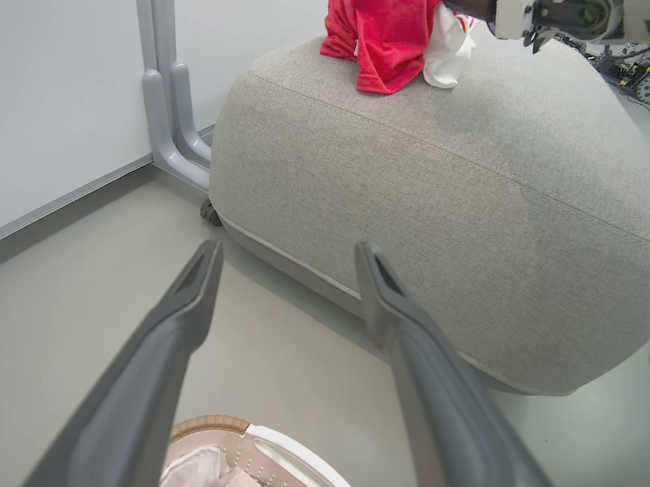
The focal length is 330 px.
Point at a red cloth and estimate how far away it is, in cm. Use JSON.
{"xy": [388, 24], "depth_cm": 34.2}
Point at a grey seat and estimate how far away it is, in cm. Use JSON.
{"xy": [491, 174], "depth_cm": 31.3}
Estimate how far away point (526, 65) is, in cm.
48.7
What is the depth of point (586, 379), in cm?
35.4
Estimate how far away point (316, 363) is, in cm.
48.4
